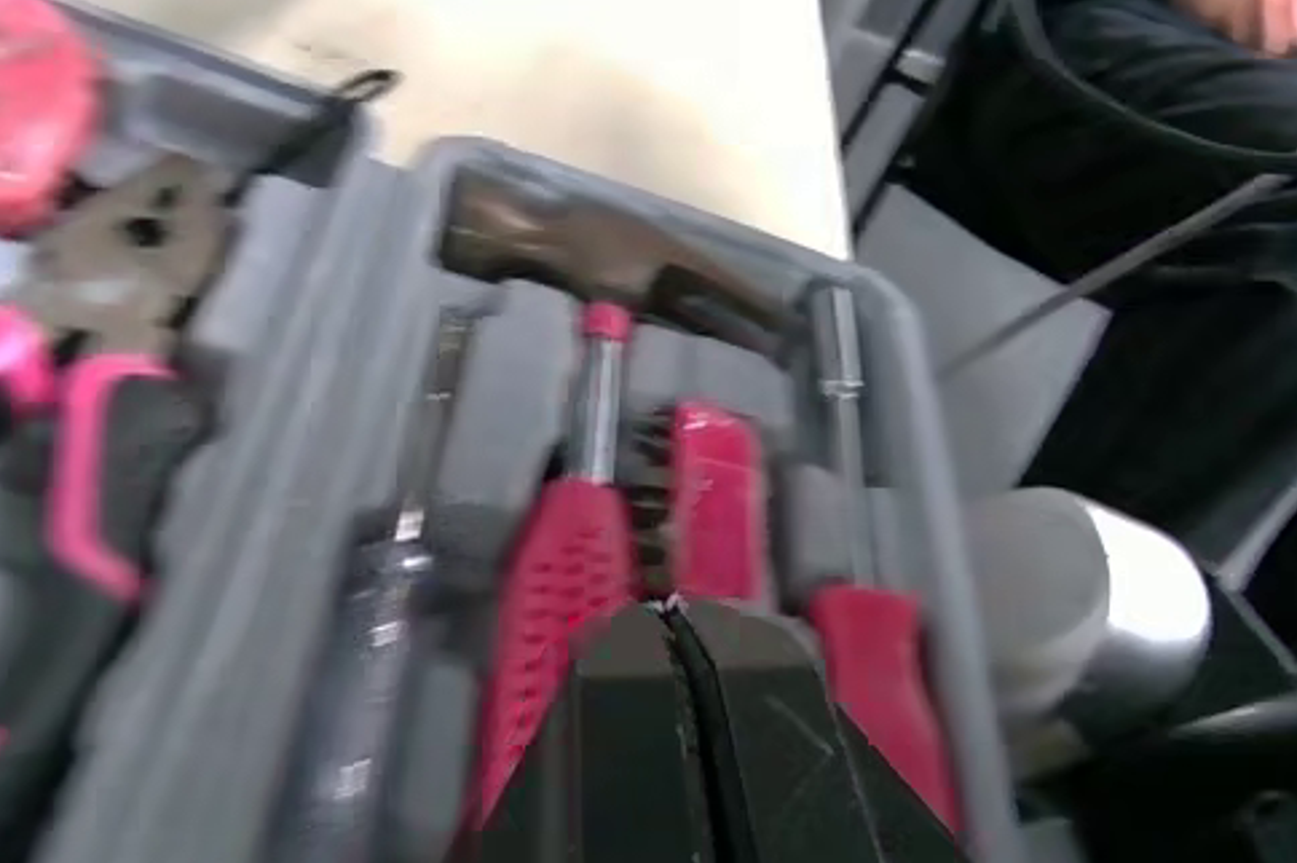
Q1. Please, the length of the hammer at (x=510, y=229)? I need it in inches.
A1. About 2.9 inches

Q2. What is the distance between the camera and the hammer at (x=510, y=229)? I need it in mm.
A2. About 223 millimetres

